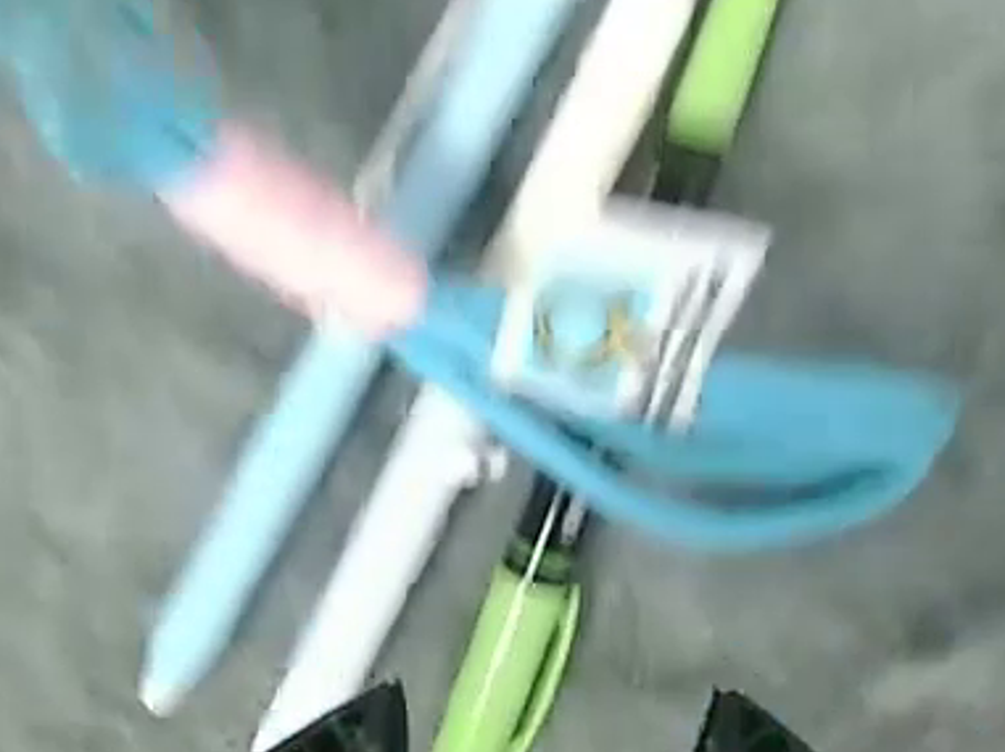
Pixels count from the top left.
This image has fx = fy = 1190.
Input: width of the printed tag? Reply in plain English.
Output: Probably around 2.9 cm.
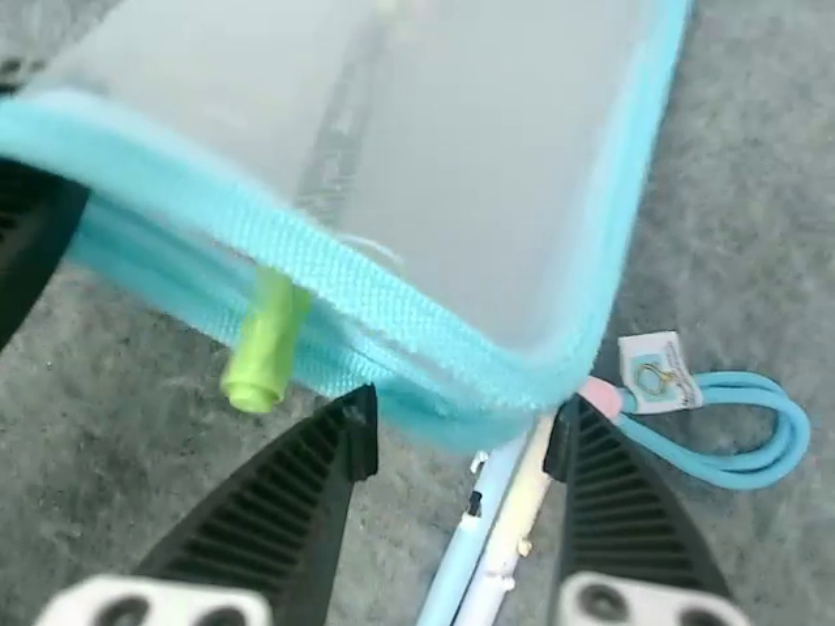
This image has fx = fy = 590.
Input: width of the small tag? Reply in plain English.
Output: Probably around 2.5 cm.
